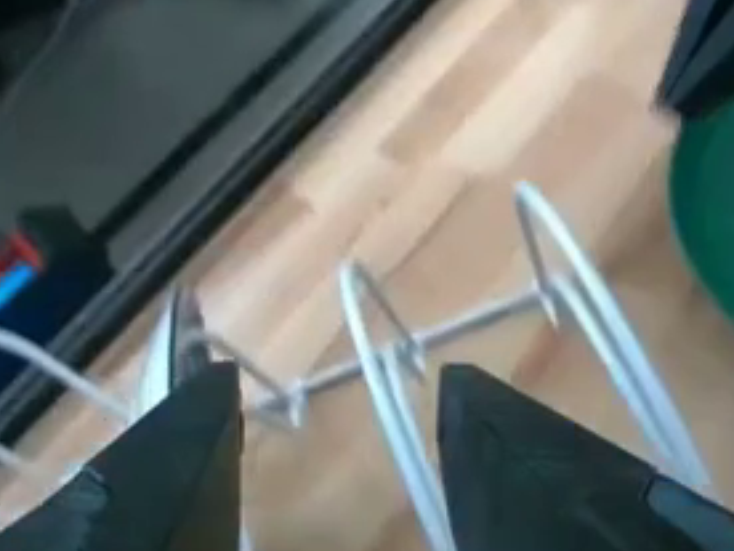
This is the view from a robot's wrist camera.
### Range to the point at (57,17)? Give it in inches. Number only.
94.9

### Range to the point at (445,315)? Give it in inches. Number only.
19.3

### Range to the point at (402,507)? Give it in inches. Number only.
17.2

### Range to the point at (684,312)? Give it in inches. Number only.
17.7

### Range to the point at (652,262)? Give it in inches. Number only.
18.5

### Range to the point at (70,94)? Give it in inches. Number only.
87.0

